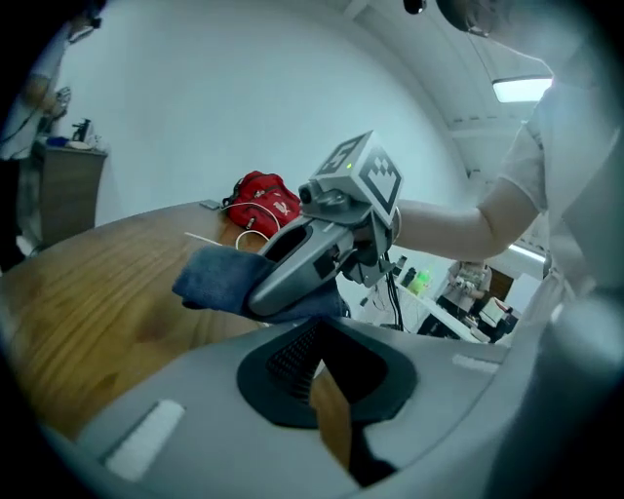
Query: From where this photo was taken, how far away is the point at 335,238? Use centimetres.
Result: 11.8 cm
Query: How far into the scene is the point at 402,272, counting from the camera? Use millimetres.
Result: 1293 mm
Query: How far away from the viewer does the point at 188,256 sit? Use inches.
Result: 9.6 in
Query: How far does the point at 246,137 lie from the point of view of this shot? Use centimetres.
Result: 67.9 cm
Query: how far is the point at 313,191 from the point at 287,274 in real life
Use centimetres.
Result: 9.1 cm
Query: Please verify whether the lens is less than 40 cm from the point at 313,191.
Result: Yes
